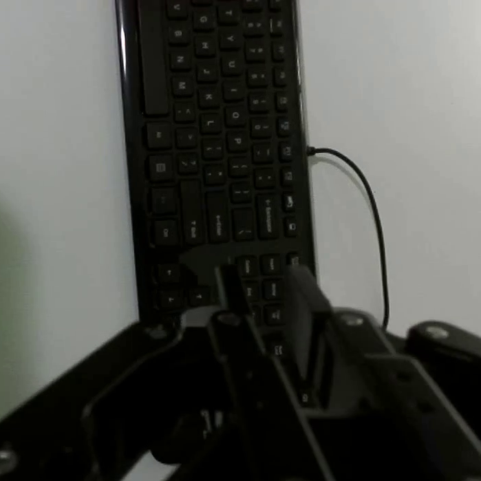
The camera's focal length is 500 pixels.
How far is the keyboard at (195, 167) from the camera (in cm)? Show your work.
True span: about 13.4 cm
Edge pixels: (128, 172), (305, 159)
Apparent span = sqrt((305 - 128)^2 + (172 - 159)^2) = 177 px
Distance from the camera = focal length * true span / apparent span = 500 * 13.4 / 177 = 37.9 cm
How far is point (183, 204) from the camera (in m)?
0.366
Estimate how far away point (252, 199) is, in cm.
37.5
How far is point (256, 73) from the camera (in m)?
0.372
